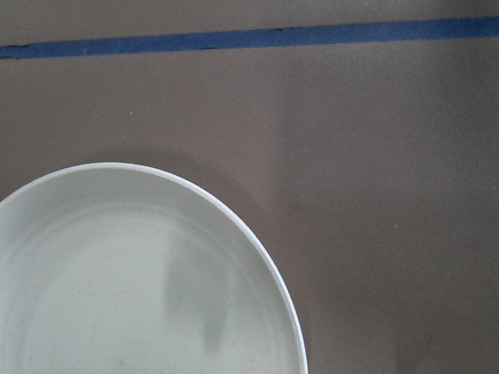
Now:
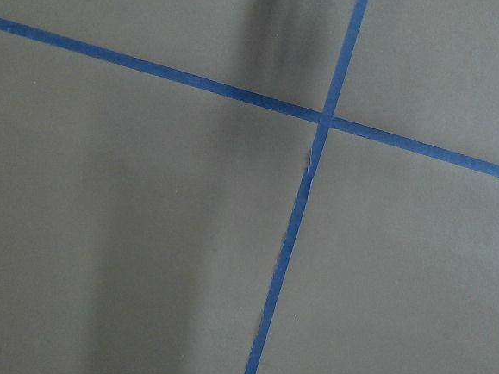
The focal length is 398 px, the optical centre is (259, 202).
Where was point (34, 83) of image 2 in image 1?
[131, 114]
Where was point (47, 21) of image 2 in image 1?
[134, 22]
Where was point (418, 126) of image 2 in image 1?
out of view
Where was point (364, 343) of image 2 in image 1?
out of view
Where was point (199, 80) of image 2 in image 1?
[386, 28]
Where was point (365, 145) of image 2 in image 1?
out of view
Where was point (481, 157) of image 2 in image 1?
out of view
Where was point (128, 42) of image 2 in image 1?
[256, 10]
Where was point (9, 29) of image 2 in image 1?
[85, 51]
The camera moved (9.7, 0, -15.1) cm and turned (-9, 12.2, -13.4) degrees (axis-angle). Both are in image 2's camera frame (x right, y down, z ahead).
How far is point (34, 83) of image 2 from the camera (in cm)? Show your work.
Same point in image 1: (131, 114)
Lens distortion: small
With the camera's turn undone = (131, 114) rotated by (9, -12.2, 13.4) degrees = (55, -10)
Disparity in y = -10 - 83 = -93 px
Pixels from centre = -10 - 202 = -212 px
Depth = (focal length * move down - pixels from centre * move ahead) / disparity = (398 * 0 - (-212) * (-15.1)) / (-93) = (0 - 3201.2) / (-93) = -3201.2 / (-93) = 34.4 cm
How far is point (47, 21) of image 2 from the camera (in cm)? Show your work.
Same point in image 1: (134, 22)
Lens distortion: small
With the camera's turn undone = (134, 22) rotated by (9, -12.2, 13.4) degrees = (79, -122)
Disparity in y = -122 - 21 = -143 px
Pixels from centre = -122 - 202 = -324 px
Depth = (focal length * move down - pixels from centre * move ahead) / disparity = (398 * 0 - (-324) * (-15.1)) / (-143) = (0 - 4892.4) / (-143) = -4892.4 / (-143) = 34.2 cm
